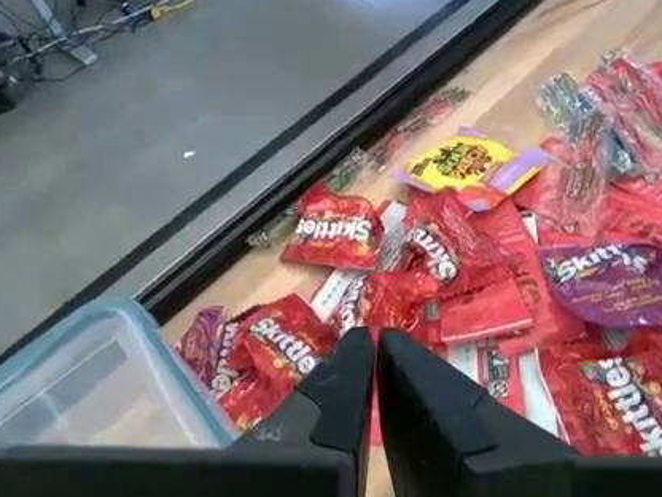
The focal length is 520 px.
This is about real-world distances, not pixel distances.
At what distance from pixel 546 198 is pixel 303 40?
218.6 cm

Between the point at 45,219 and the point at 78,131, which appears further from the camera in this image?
the point at 78,131

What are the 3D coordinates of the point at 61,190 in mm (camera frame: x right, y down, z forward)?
(-1076, -231, 2042)

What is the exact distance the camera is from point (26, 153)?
7.494 ft

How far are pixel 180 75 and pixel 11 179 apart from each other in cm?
86.2

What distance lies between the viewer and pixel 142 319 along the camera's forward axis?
267 millimetres

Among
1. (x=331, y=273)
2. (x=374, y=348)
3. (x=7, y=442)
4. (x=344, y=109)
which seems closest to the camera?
(x=374, y=348)

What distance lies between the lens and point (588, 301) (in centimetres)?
27.2

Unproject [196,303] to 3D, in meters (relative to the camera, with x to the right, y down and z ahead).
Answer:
(-0.097, 0.040, 0.369)

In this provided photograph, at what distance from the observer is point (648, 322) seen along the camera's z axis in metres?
0.259

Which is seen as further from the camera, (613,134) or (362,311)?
(613,134)

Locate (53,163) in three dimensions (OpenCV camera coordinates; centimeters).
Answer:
(-118.3, -36.2, 218.3)

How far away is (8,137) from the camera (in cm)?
242.0

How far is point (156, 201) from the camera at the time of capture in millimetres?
1858

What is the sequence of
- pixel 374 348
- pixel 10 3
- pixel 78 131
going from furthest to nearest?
pixel 10 3, pixel 78 131, pixel 374 348

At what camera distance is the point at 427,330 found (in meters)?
0.298

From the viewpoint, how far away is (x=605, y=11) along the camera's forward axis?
0.474m

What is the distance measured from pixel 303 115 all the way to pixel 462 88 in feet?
5.210

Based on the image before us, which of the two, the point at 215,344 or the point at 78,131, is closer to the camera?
the point at 215,344

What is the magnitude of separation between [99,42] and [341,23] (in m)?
1.418

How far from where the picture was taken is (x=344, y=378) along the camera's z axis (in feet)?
0.258

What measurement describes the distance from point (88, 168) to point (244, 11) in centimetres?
116.9

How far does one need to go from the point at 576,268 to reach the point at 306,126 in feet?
5.642
